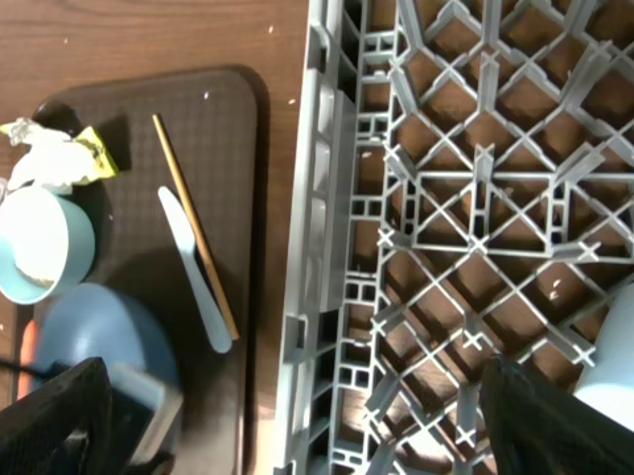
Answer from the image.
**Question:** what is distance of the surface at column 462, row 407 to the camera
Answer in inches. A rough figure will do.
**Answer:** 12 inches

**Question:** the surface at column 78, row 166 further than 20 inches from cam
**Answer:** No

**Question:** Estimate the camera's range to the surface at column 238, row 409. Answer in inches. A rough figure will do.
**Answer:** 15 inches

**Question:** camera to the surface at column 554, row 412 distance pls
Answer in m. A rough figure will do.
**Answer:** 0.07 metres

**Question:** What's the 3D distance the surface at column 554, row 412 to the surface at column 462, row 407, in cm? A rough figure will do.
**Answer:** 26 centimetres

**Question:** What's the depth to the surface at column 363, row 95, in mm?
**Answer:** 354 millimetres

